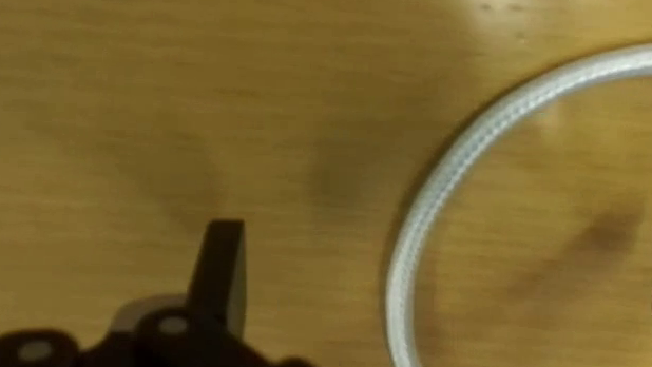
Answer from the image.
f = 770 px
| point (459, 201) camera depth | 0.173 m |
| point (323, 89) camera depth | 0.160 m |
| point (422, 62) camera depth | 0.158 m |
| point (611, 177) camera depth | 0.171 m |
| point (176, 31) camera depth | 0.153 m |
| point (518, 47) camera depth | 0.157 m |
